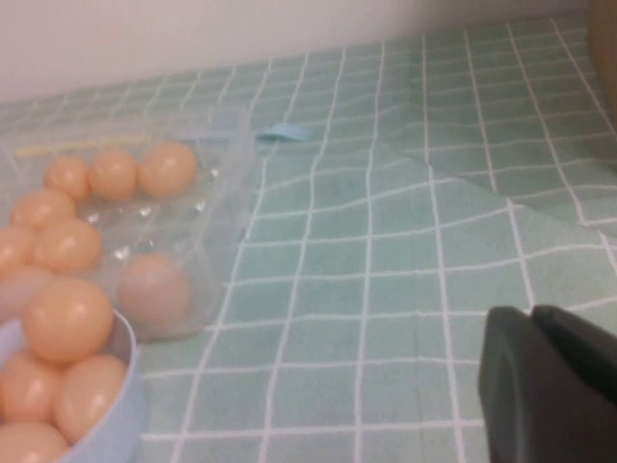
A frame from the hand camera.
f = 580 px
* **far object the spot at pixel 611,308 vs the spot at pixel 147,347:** The spot at pixel 147,347
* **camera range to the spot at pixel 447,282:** 0.35 meters
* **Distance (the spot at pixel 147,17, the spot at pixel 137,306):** 0.51 meters
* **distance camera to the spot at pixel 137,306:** 0.35 meters
